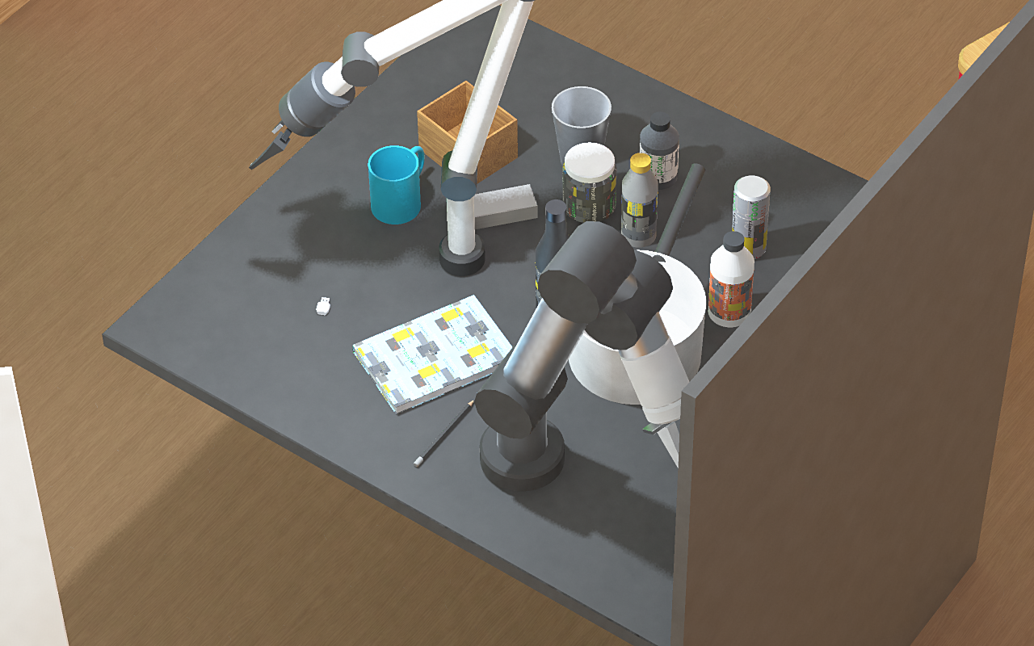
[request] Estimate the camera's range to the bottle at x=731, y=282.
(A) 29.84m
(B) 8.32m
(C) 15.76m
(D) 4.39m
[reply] (D) 4.39m
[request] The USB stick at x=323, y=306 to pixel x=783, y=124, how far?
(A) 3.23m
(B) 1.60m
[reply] (B) 1.60m
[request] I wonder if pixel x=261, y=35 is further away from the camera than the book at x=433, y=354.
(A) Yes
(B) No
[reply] (A) Yes
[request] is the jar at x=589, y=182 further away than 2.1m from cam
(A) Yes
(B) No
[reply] (A) Yes
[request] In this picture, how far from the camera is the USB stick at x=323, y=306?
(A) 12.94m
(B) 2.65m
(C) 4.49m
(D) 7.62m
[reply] (C) 4.49m
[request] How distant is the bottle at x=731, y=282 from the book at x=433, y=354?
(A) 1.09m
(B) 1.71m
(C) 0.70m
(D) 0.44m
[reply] (D) 0.44m
